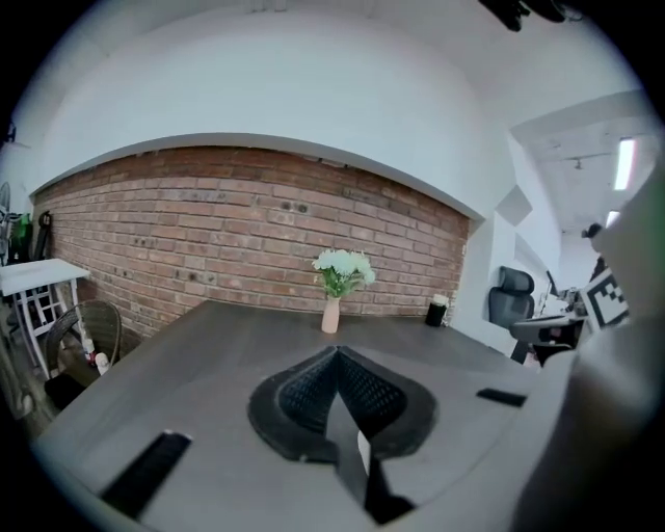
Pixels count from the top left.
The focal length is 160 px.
| the point at [294, 158] z distance from camera | 24 in. |
| the point at [383, 227] depth (from camera) | 29 in. |
| closest to lens, the point at [273, 268] or the point at [426, 196] | The point at [273, 268]. |
| depth of the point at [439, 205] | 31 in. |
| estimated depth of the point at [256, 298] | 25 in. |
